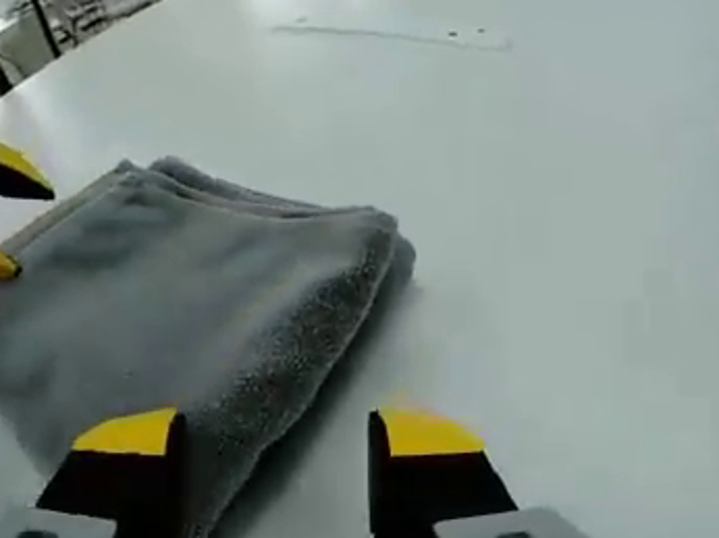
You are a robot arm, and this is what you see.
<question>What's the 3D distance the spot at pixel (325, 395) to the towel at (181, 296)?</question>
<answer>~7.3 cm</answer>
